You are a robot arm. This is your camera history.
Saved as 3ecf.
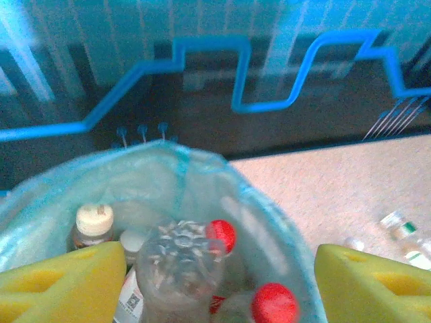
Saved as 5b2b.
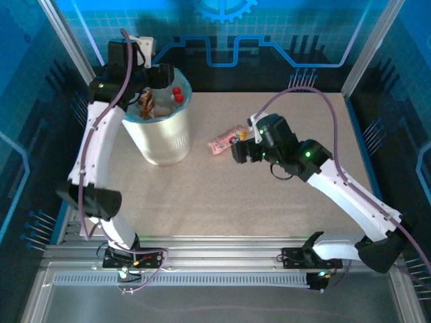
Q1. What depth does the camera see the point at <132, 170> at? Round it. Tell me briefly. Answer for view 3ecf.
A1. Looks like 23 cm.

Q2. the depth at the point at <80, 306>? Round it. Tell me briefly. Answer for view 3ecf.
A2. Close to 7 cm.

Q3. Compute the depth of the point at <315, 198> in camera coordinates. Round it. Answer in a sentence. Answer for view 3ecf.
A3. It's roughly 57 cm from the lens.

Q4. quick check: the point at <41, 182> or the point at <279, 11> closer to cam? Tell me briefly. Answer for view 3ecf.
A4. Should be the point at <41, 182>.

